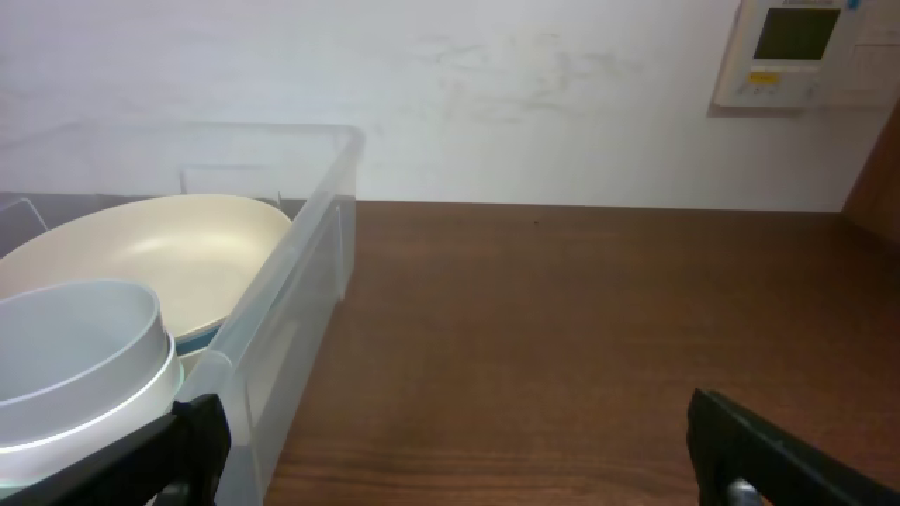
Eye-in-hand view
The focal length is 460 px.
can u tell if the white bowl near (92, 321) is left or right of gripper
Left, I think.
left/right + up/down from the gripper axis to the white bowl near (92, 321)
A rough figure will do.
It's 0.17m left and 0.05m down in the gripper's frame.
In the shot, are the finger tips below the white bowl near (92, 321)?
Yes.
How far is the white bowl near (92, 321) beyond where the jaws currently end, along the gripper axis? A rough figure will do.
Around 0.11m forward.
